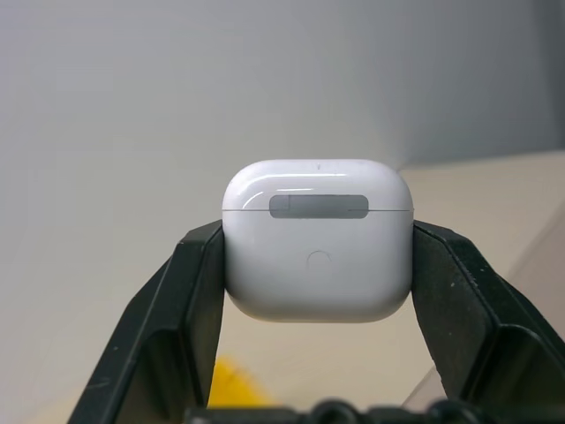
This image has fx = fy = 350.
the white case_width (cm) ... 5
